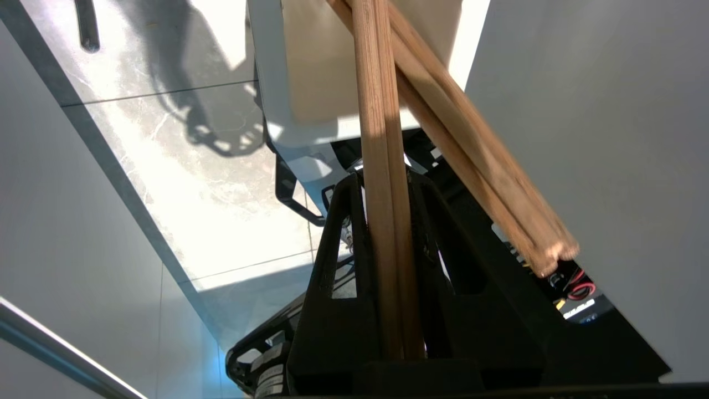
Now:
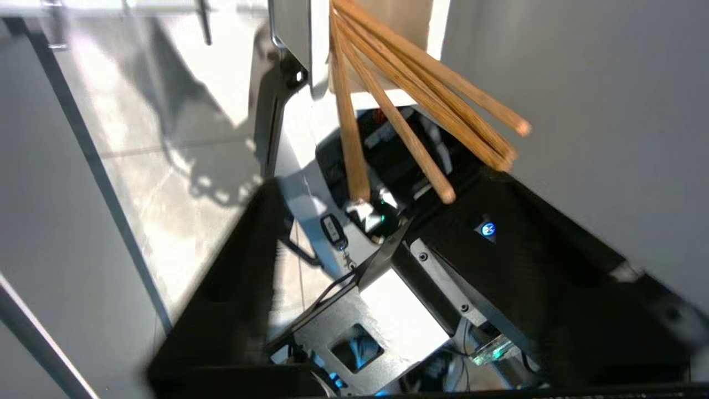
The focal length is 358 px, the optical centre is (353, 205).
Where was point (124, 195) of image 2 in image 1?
[115, 143]
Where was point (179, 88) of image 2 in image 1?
[164, 23]
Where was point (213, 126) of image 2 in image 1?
[207, 68]
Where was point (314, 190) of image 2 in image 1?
[318, 151]
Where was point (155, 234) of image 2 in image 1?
[155, 183]
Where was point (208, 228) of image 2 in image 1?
[210, 178]
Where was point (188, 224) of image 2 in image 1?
[188, 174]
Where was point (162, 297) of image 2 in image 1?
[170, 246]
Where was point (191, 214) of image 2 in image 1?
[190, 163]
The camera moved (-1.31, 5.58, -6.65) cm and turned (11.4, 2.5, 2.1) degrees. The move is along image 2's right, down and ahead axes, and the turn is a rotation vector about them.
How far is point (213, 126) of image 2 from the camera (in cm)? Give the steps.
In image 1: (207, 68)
Lens distortion: small
With the camera's turn undone = (207, 68) rotated by (-11.4, -2.5, -2.1) degrees = (193, 148)
Disparity in y = 148 - 126 = 22 px
Pixels from centre = 148 - 205 = -57 px
Depth = (focal length × move down - pixels from centre × move ahead) / disparity = (358 × 5.58 - (-57) × (-6.65)) / 22 = (1997.64 - 379.05) / 22 = 1618.59 / 22 = 73.6 cm
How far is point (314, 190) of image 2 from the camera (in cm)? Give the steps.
In image 1: (318, 151)
Lens distortion: small
With the camera's turn undone = (318, 151) rotated by (-11.4, -2.5, -2.1) degrees = (302, 224)
Disparity in y = 224 - 190 = 34 px
Pixels from centre = 224 - 205 = 19 px
Depth = (focal length × move down - pixels from centre × move ahead) / disparity = (358 × 5.58 - 19 × (-6.65)) / 34 = (1997.64 - (-126.35)) / 34 = 2123.99 / 34 = 62.5 cm
